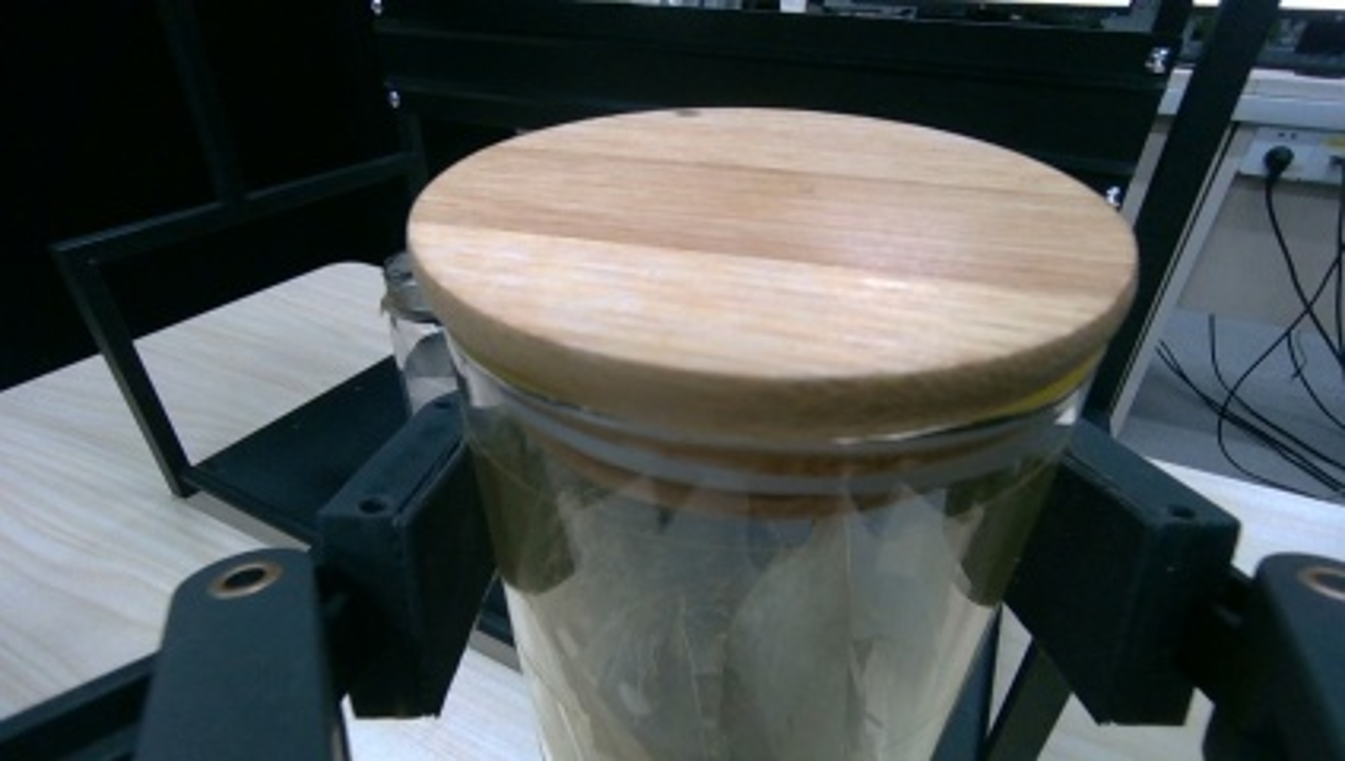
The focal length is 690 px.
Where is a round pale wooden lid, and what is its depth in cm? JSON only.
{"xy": [734, 274], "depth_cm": 5.8}
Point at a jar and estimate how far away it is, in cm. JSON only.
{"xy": [781, 305], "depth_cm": 5.4}
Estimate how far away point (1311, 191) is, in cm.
118.3
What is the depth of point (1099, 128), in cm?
26.8
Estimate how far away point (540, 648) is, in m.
0.08
